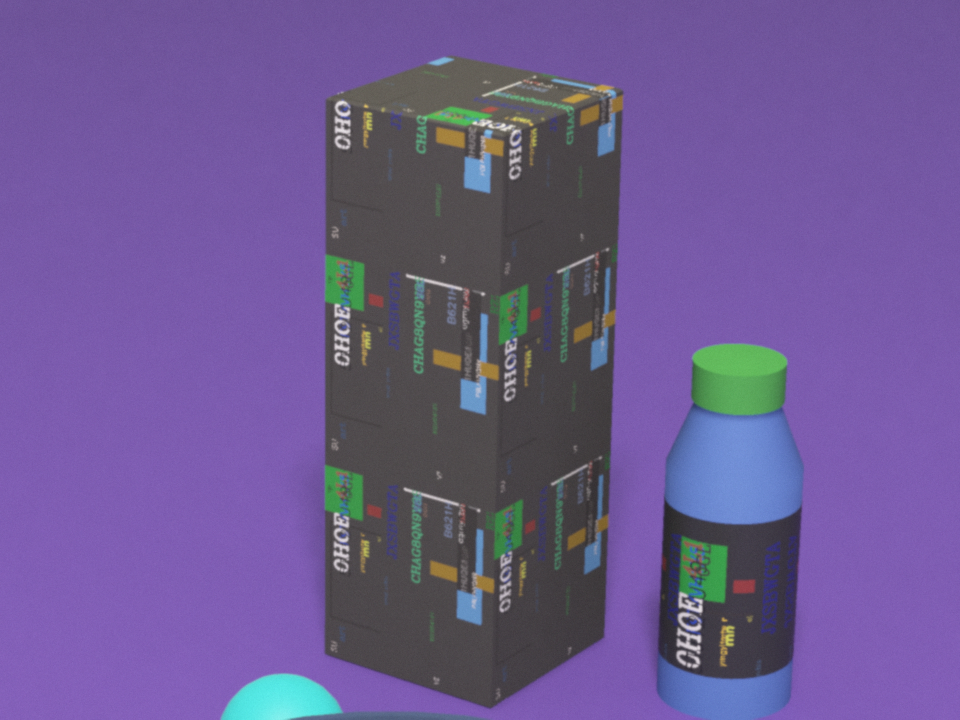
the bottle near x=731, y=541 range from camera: 1.004 m.
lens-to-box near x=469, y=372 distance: 0.996 m.
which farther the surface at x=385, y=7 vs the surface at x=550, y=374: The surface at x=385, y=7.
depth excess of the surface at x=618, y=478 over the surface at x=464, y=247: 0.235 m.
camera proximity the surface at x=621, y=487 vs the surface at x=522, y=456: The surface at x=522, y=456.
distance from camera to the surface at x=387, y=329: 1.011 m.
